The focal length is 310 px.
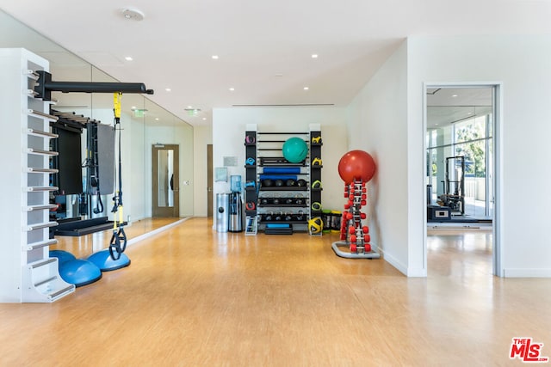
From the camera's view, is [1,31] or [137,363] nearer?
[137,363]

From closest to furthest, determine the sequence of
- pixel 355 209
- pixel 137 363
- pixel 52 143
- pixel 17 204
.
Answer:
pixel 137 363
pixel 17 204
pixel 52 143
pixel 355 209

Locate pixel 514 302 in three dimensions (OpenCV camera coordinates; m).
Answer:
(2.45, 1.23, 3.14)

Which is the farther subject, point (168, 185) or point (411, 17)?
point (168, 185)

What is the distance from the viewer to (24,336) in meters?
2.48

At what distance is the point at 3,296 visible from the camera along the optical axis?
3.16 meters

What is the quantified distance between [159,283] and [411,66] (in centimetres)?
429

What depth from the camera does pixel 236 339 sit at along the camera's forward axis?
7.95 feet

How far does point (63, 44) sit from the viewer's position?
4.21 m

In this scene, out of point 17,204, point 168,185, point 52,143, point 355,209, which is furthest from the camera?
point 168,185

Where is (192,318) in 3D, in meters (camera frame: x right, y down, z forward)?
(-0.76, 1.24, 2.80)

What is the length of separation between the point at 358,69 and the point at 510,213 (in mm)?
3100

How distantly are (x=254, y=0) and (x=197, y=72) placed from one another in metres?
2.44

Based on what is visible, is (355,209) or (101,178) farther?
(355,209)

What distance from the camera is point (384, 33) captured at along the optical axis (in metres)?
3.93

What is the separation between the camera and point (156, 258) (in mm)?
5074

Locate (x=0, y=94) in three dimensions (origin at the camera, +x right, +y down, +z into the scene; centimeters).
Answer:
(-283, -92, 315)

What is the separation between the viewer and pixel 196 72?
210 inches

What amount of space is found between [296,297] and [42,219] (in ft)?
9.52

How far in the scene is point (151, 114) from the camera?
757 centimetres

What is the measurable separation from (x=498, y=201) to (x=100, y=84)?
16.4ft

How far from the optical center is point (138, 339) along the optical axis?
2.42 metres

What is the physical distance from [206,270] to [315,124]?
461cm
